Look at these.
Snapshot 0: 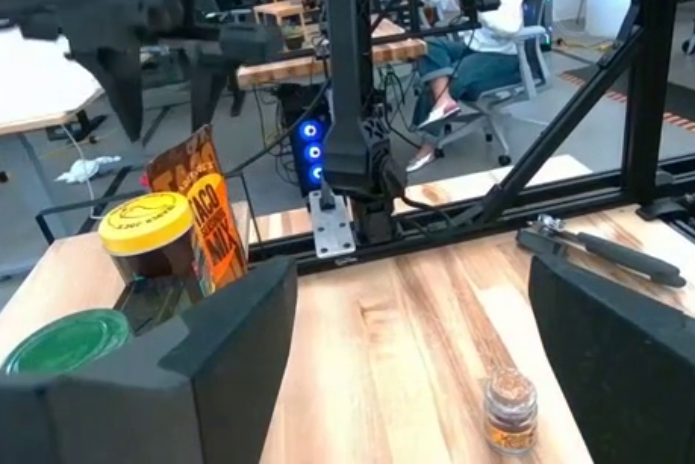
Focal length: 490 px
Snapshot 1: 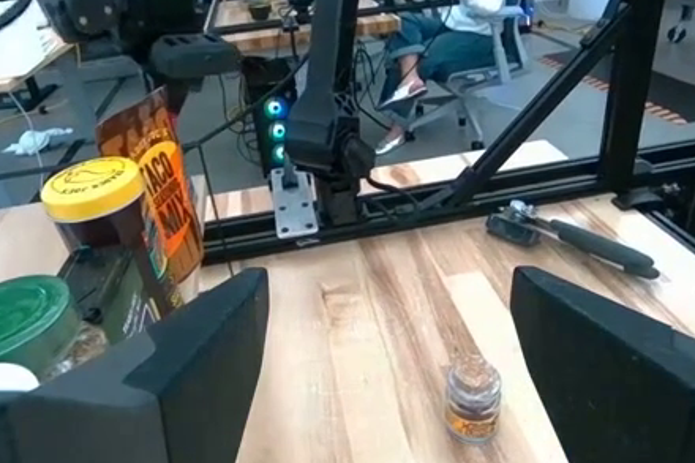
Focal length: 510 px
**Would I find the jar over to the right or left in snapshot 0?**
Right

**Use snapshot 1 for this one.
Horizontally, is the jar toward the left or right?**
Right

